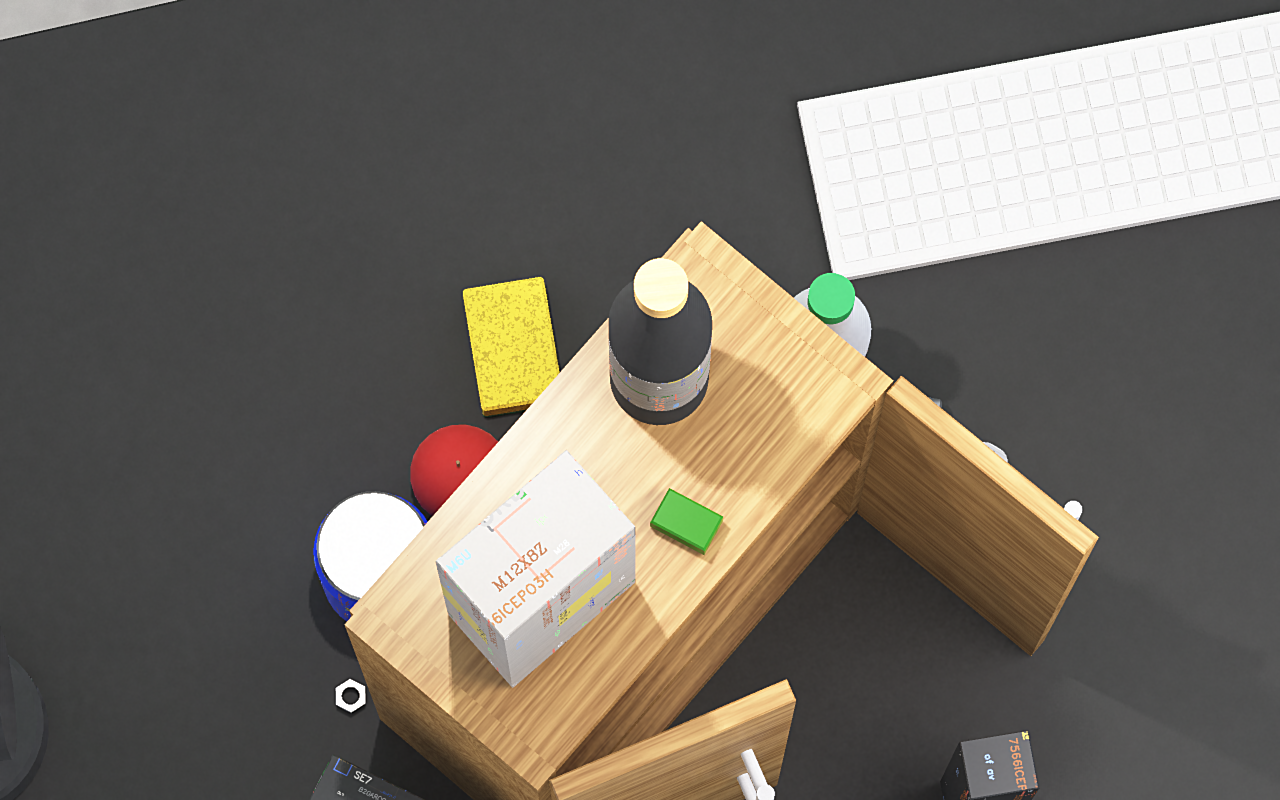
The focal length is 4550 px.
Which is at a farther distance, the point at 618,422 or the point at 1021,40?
the point at 1021,40

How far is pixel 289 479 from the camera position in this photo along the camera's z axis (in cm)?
312.6

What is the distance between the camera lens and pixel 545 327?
3.121m

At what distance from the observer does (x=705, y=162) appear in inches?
124.98

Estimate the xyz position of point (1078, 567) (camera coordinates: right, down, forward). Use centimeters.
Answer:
(26.8, 10.2, 278.0)

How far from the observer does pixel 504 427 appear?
3.134 meters

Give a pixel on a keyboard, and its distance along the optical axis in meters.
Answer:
[1047,147], 3.159 meters

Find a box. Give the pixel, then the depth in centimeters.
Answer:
(539, 568), 254.6 centimeters

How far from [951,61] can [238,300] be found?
0.526 metres

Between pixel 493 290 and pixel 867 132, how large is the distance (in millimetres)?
284

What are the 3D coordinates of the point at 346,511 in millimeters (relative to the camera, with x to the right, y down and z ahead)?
(-194, 74, 3012)

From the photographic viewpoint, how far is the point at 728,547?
2.727 metres

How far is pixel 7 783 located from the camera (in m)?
3.045

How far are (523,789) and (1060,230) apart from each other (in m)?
0.641

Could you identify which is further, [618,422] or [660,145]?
[660,145]

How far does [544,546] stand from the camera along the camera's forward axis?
254.9cm

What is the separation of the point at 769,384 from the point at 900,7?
53.4cm

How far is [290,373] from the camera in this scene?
3142 mm
